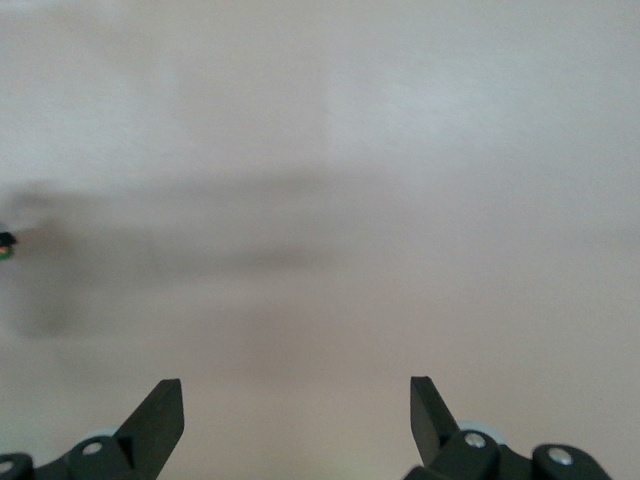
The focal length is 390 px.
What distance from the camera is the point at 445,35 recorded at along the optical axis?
0.479 metres

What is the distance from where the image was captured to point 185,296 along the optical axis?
61.3 cm

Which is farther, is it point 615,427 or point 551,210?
point 615,427

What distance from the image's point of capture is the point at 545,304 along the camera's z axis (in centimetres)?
55.7

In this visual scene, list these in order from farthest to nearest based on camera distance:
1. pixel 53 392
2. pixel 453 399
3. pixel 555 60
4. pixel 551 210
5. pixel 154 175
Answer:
pixel 53 392 > pixel 453 399 > pixel 154 175 > pixel 551 210 > pixel 555 60

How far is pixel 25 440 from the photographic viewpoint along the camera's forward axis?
0.725m

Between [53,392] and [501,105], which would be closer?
[501,105]

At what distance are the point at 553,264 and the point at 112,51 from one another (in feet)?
2.232

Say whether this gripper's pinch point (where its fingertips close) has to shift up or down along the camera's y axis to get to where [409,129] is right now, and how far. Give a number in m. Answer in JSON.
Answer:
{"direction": "up", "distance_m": 0.209}

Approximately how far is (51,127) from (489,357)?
0.739 metres

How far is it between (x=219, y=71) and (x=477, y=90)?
0.340 metres

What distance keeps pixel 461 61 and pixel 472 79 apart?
0.026 metres

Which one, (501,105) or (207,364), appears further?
(207,364)

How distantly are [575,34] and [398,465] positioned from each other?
68.6cm

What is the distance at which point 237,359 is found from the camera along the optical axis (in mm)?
633

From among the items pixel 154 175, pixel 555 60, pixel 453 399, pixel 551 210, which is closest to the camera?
pixel 555 60

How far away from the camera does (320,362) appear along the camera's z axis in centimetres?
62.0

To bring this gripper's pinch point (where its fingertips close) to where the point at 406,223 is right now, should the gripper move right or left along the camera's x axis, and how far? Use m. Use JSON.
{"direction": "right", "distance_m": 0.129}

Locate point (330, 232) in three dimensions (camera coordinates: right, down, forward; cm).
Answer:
(1.1, -1.3, 56.2)

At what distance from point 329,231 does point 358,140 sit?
134 mm

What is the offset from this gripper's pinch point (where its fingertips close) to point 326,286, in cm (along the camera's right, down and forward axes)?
(1.7, 0.8, 42.1)

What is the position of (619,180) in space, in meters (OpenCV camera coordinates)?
(0.390, -0.080, 0.503)

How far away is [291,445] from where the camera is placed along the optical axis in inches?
26.26

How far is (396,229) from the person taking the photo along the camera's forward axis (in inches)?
21.67

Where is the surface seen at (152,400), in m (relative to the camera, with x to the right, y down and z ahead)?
(-0.058, 0.054, 0.130)

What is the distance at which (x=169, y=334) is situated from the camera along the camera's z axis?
2.082 ft

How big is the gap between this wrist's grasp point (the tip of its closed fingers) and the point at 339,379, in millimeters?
490
